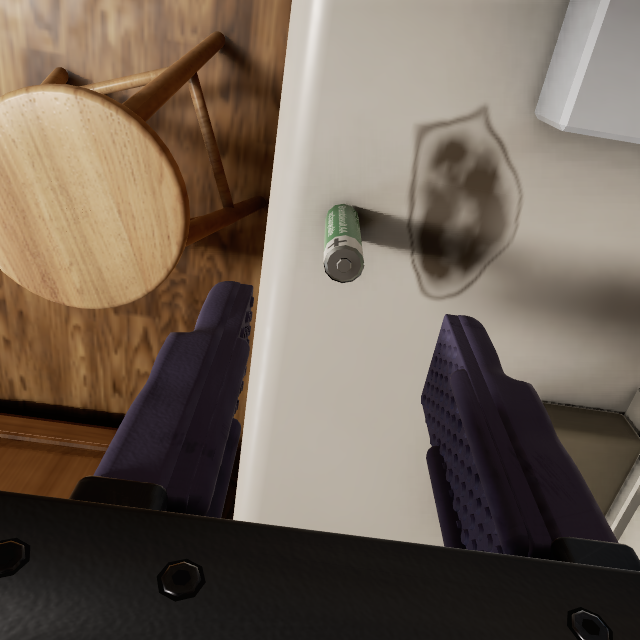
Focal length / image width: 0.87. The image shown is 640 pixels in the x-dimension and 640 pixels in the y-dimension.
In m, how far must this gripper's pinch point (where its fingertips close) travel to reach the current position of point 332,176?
0.097

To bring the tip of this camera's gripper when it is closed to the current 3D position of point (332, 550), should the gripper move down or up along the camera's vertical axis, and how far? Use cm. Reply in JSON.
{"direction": "down", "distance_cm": 1.9}

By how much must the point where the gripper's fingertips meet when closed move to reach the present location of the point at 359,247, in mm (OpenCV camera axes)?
(8, -31, 41)

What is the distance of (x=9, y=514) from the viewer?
6.1cm

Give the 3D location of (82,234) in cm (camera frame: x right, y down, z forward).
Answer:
(-31.1, -11.2, 73.6)

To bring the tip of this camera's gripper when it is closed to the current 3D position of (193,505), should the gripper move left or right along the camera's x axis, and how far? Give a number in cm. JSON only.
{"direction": "left", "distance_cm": 2.4}

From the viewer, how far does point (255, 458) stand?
0.299 m

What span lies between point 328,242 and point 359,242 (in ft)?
0.036

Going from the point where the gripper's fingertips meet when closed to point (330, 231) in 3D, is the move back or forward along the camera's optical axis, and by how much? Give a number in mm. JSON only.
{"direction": "forward", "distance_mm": 53}

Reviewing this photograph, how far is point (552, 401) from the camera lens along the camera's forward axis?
0.276 meters

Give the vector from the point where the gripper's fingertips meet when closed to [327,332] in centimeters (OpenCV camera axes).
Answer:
(-0.2, -0.1, 10.7)

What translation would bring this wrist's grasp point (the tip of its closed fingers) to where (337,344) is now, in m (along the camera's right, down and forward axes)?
(0.002, 0.005, 0.110)

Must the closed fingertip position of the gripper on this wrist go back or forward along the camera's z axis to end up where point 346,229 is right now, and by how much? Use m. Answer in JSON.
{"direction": "forward", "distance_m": 0.049}

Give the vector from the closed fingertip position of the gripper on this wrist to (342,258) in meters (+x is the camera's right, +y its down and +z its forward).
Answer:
(0.002, -0.027, 0.037)

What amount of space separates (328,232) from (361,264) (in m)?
0.024

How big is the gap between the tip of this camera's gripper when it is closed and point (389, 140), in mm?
103

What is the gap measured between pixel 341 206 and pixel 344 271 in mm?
47

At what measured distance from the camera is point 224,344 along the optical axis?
118 millimetres

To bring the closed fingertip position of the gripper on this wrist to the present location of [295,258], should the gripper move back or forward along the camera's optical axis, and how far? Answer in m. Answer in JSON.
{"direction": "forward", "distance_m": 0.090}

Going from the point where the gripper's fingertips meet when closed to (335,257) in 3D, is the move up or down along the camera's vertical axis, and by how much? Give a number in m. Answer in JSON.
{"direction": "up", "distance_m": 0.028}
